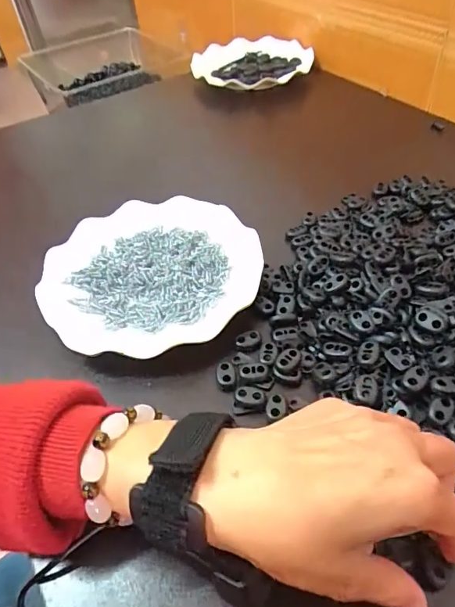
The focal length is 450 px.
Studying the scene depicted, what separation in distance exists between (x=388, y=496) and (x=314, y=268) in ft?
0.741

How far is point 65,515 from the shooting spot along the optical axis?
230mm

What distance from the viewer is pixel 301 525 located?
17.4 centimetres

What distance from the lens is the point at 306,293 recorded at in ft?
1.186

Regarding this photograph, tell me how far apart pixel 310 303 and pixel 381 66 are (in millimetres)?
714

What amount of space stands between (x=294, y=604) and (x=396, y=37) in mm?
899

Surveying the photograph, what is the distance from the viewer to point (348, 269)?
0.365 metres

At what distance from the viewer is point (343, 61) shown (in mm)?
854

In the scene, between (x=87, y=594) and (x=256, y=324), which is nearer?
(x=87, y=594)

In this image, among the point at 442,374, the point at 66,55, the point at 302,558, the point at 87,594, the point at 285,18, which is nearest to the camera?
the point at 302,558

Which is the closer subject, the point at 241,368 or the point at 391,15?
the point at 241,368

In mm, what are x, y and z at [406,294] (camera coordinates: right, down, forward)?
(134, -7, 338)

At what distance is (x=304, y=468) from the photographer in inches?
7.23

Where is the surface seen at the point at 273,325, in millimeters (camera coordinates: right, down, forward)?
(35, 16, 345)

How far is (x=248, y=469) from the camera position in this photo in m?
0.184

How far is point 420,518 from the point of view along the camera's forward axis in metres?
0.177

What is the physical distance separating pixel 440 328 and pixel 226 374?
0.494 ft

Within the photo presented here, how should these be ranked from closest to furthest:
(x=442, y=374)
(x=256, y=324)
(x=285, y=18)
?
(x=442, y=374) < (x=256, y=324) < (x=285, y=18)

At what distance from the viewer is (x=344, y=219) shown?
0.426m

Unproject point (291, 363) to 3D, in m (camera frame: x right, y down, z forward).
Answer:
(0.045, 0.042, 0.316)

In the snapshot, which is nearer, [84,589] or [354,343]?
[84,589]

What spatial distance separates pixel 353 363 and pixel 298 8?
0.671m

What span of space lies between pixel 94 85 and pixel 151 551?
3.043ft
